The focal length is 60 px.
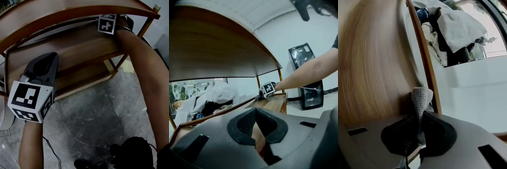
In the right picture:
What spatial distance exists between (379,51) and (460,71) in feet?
0.879

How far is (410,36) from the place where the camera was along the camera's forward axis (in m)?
0.149

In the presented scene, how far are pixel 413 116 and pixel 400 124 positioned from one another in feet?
0.087

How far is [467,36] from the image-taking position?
6.42 inches

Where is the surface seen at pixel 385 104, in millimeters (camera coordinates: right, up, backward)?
(-51, -29, -73)

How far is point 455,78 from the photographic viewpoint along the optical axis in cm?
23.9

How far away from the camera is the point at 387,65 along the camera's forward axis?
0.085 metres

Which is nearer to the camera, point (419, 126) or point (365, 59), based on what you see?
point (365, 59)

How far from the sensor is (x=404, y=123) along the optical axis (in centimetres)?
6.9

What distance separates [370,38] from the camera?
6.5 centimetres

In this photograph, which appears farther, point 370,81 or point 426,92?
point 426,92

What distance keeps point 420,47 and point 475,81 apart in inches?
9.59

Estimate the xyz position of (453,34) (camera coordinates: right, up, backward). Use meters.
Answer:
(0.127, 0.199, -0.187)

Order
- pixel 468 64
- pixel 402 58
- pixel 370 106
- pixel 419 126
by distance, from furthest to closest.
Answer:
pixel 468 64
pixel 402 58
pixel 419 126
pixel 370 106

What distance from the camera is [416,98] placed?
0.099 m

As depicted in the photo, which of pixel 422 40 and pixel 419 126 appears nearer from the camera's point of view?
pixel 419 126

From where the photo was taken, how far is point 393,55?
97 millimetres

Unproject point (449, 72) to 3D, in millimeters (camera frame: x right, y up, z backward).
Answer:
(120, 53, -247)

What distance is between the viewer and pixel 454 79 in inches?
9.55

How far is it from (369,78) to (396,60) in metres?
0.059

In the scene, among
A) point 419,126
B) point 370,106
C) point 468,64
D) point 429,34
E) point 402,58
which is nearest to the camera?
point 370,106

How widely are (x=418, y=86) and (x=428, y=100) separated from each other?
0.040 metres

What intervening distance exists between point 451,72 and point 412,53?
18.3cm
